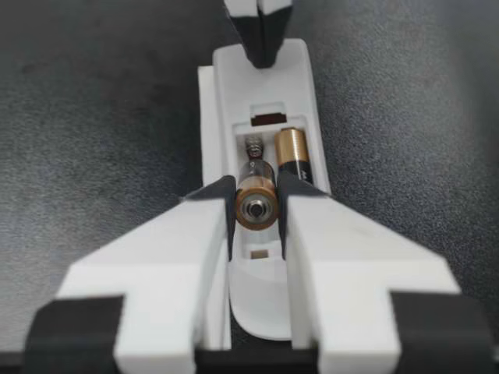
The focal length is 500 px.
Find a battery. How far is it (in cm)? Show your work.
Location: (290, 140)
Edge pixels: (277, 159), (308, 154)
Span in pixels = √((308 − 277)² + (159 − 154)²) = 31 px
Real span ≈ 1.4 cm
Depth = focal length × real span / span in pixels = 500 × 1.4 / 31 = 22.6 cm
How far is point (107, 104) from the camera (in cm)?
25.6
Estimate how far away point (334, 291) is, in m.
0.063
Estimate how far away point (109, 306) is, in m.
0.061
